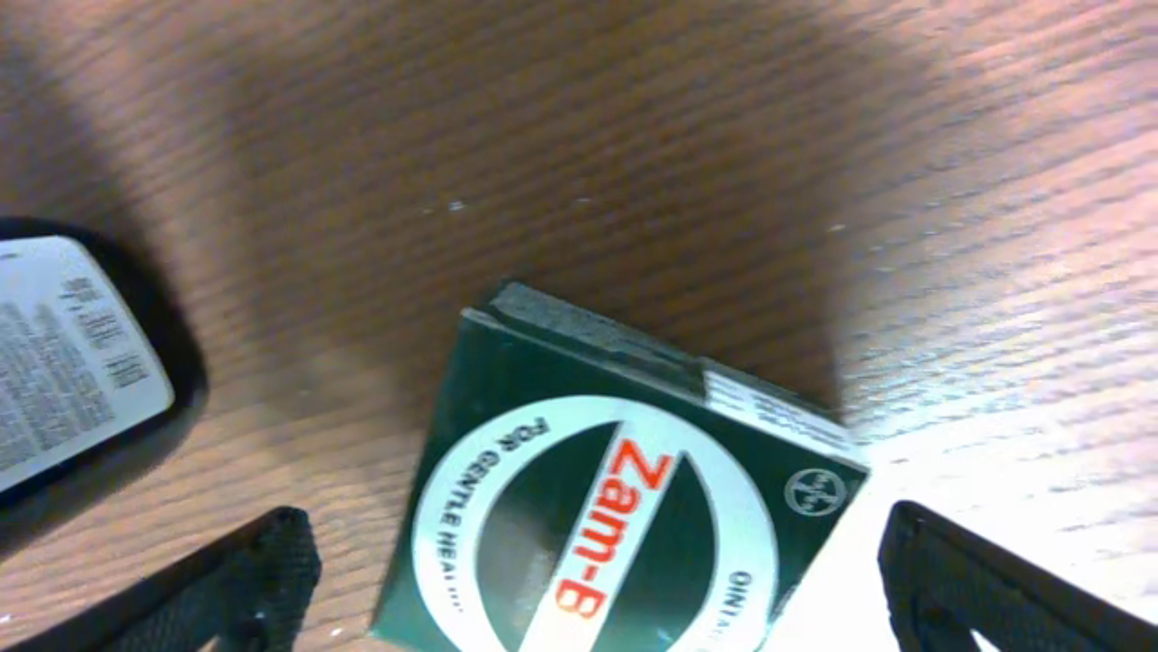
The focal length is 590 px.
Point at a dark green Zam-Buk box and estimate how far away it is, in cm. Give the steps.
Location: (637, 482)
Edge pixels: (426, 455), (807, 566)
Apparent size = √((807 - 426)² + (566 - 455)²) = 397 px
Physical size ≈ 5.8 cm
Distance = focal length × physical size / apparent size = 590 × 5.8 / 397 = 8.6 cm
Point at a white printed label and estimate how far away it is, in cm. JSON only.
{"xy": [85, 386], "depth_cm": 9.3}
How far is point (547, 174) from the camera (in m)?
0.10
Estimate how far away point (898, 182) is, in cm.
9.6
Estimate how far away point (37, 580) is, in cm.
14.0
